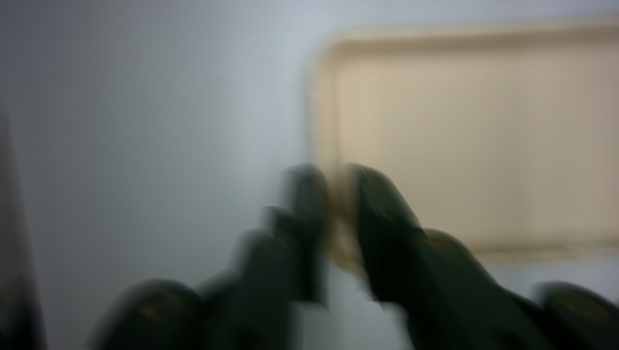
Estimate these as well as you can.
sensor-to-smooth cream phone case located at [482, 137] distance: 11.3 centimeters
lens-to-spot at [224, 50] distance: 10.9 centimeters
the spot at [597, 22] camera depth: 10.9 centimeters
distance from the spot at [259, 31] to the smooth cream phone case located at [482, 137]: 8.7 centimeters
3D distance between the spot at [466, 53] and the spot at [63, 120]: 14.3 centimeters
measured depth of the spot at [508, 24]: 10.9 centimeters
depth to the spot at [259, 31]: 10.8 centimeters
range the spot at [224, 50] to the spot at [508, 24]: 9.9 centimeters
